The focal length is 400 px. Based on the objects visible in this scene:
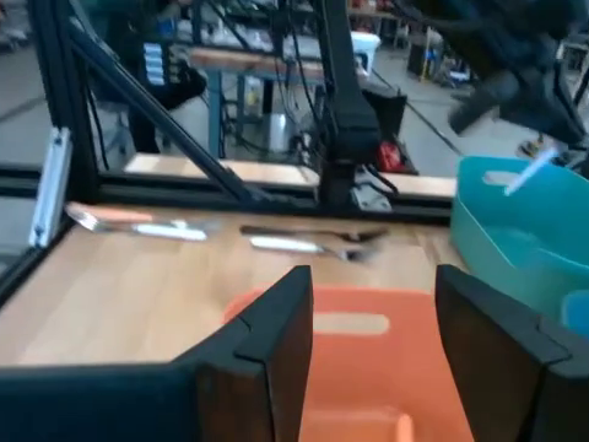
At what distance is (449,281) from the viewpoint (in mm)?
90

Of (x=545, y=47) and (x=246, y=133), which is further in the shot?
(x=246, y=133)

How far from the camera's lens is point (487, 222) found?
0.596 metres

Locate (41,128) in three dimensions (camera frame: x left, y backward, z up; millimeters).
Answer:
(1719, -2865, 633)

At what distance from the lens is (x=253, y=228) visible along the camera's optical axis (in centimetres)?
55.4

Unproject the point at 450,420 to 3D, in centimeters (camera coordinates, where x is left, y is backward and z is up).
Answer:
(-12.5, -31.0, -16.0)

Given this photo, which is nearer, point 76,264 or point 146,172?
point 76,264

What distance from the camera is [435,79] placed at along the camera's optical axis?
4.961 m

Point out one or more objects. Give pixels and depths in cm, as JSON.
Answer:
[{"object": "white handle", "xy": [528, 174], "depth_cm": 54.9}]

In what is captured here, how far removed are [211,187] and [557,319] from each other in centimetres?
46.6

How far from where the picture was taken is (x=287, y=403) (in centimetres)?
7.5

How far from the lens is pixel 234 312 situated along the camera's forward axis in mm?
259

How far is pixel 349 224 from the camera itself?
23.23 inches

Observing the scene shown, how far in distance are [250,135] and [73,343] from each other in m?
2.619

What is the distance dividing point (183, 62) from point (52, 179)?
1.436 m

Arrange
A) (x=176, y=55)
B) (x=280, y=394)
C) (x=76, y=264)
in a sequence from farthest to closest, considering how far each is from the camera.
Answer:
(x=176, y=55) > (x=76, y=264) > (x=280, y=394)

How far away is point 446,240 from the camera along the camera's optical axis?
57.4 cm

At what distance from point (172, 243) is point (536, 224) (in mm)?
531
